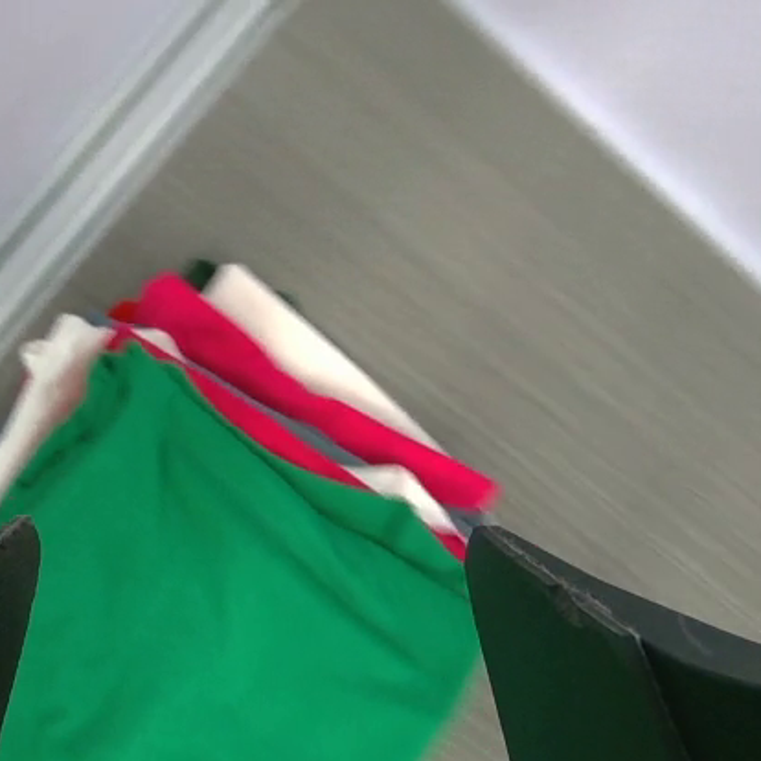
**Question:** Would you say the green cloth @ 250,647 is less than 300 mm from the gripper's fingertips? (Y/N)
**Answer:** Y.

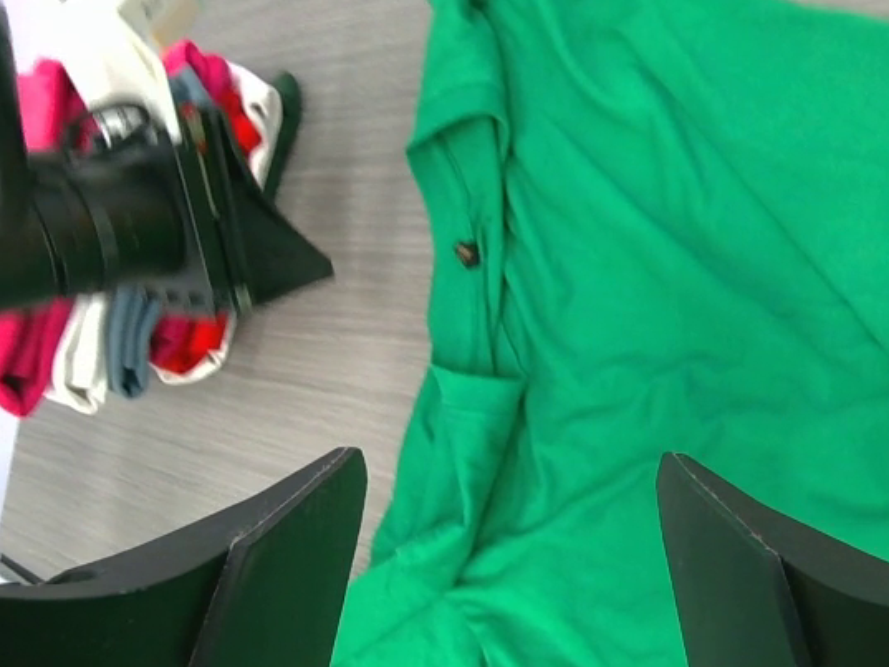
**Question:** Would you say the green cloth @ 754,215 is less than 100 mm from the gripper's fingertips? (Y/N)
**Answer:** N.

